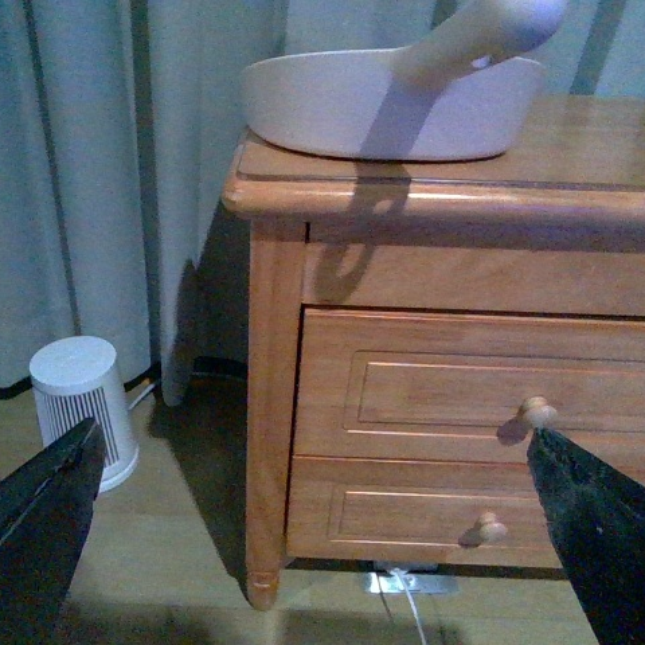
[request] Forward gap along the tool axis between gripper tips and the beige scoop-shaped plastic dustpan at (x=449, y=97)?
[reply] approx. 27.1 cm
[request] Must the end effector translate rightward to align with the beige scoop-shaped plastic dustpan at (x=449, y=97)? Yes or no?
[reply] yes
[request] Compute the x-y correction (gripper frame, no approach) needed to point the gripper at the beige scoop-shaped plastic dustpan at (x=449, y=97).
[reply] right by 10.1 cm, then up by 3.0 cm
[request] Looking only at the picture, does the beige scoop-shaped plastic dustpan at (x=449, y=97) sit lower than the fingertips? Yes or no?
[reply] no
